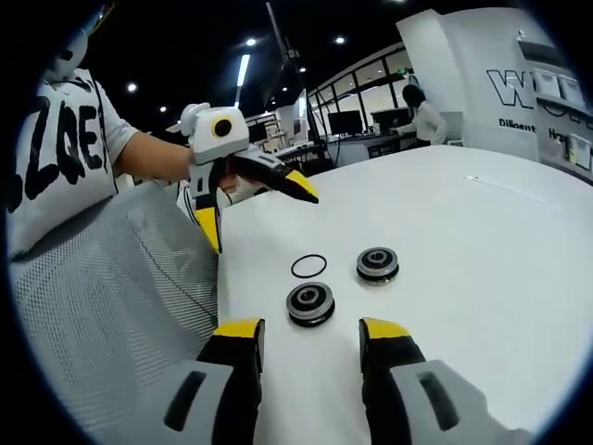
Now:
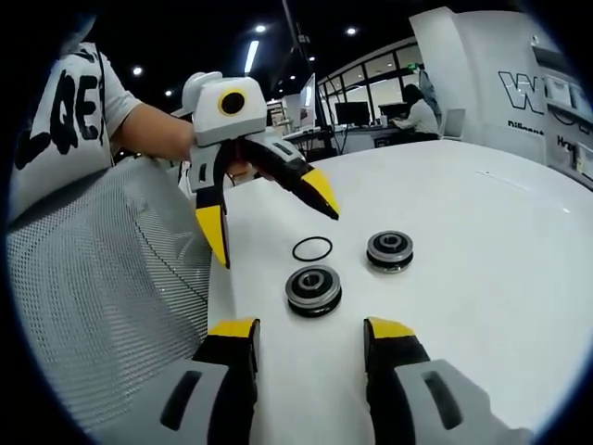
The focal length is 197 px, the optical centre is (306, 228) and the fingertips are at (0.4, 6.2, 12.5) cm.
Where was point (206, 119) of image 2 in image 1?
[201, 142]
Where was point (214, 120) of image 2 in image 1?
[208, 143]
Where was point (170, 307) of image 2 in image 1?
[179, 320]
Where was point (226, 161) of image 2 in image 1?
[218, 176]
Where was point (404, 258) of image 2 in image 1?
[390, 271]
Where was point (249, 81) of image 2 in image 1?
[235, 110]
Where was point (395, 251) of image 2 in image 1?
[381, 266]
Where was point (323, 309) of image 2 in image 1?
[319, 319]
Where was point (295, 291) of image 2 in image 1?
[294, 305]
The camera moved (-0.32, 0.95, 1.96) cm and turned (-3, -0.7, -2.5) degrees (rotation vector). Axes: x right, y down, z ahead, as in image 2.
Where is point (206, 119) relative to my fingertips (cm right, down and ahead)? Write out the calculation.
In image 1: (201, 142)
Lens distortion: too large to triangulate
Depth by eye ~ 14.4 cm
Right of the camera ~ -9.3 cm
Down from the camera ~ -10.1 cm
From the fingertips = (right, down, depth) - fingertips = (-9.3, -10.1, 14.4) - (0.4, 6.2, 12.5) = (-9.7, -16.3, 1.9) cm
Would closing now pinch that exact spot? no
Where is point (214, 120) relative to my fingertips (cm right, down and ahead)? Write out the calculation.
In image 1: (208, 143)
Lens distortion: too large to triangulate
Depth by eye ~ 15.0 cm
Right of the camera ~ -8.6 cm
Down from the camera ~ -10.1 cm
From the fingertips = (right, down, depth) - fingertips = (-8.6, -10.1, 15.0) - (0.4, 6.2, 12.5) = (-9.0, -16.3, 2.5) cm
Would closing now pinch that exact spot? no
